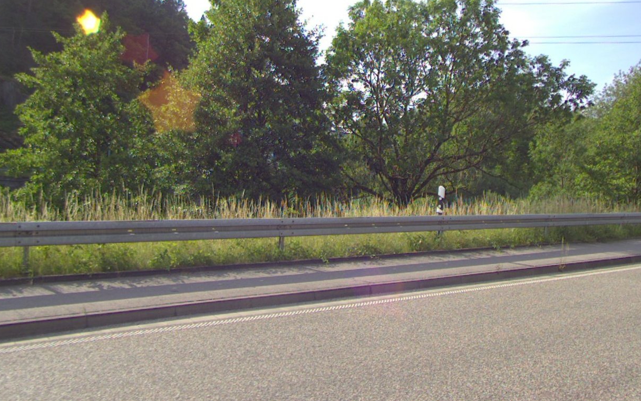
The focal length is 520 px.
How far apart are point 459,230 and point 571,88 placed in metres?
15.1

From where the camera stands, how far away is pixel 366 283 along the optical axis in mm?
7819

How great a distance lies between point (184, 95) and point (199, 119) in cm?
178

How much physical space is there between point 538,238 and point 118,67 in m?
16.1

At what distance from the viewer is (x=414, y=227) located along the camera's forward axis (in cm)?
1135

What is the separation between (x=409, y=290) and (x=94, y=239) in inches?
183

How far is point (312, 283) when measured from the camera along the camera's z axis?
7.47m

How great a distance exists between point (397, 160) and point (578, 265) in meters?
17.7

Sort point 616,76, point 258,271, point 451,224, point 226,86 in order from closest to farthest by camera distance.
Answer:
point 258,271 → point 451,224 → point 226,86 → point 616,76

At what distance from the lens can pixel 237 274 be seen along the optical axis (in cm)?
776

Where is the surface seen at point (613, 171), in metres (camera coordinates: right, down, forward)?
(18.89, -1.85, 34.67)

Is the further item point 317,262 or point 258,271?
point 317,262

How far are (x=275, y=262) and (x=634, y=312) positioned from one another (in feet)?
16.7

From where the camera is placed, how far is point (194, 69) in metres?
20.3

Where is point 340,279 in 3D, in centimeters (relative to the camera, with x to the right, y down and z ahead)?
(29, 114, 783)

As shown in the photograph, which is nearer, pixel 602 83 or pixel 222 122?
pixel 222 122

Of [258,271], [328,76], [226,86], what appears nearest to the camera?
[258,271]

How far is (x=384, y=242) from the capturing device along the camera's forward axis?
34.8 feet

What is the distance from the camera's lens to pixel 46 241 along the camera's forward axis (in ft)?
22.4

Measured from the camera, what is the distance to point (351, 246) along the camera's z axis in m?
9.82

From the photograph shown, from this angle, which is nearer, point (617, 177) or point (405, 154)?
point (405, 154)

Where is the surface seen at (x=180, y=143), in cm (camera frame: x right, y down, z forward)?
(-591, -230, 2146)

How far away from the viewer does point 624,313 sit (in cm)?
666
